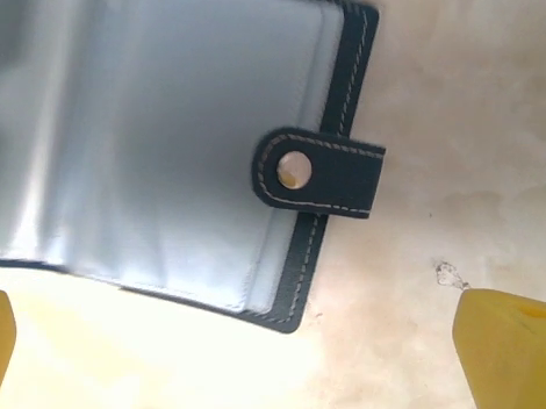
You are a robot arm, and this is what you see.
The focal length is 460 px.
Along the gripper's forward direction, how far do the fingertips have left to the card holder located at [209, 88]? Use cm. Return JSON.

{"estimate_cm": 5.8}

